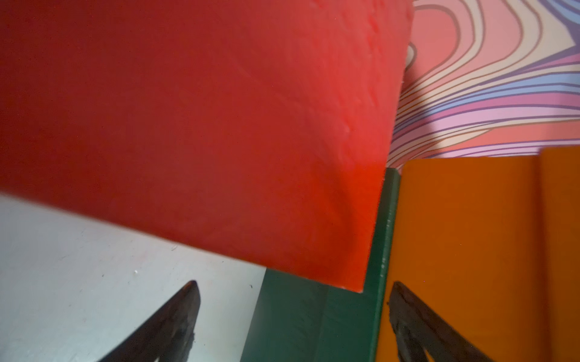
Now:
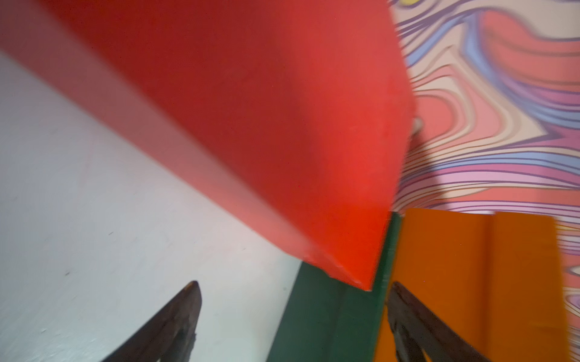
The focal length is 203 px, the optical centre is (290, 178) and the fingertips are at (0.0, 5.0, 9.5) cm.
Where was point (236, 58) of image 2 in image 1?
out of view
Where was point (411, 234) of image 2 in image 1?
[413, 195]
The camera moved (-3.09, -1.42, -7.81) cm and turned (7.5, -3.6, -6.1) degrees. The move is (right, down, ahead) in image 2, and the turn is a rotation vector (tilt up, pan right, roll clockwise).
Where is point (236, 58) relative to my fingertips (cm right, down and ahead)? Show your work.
Match in image 1: out of view, so can't triangulate
Estimated depth ≈ 9.2 cm
Right of the camera ≈ -2.5 cm
Down from the camera ≈ -5.1 cm
Offset = (right, down, depth) − fingertips = (-2.5, -5.1, 9.2) − (0.0, 5.0, 9.5) = (-2.5, -10.1, -0.3) cm
Would the fingertips close on that exact spot? no
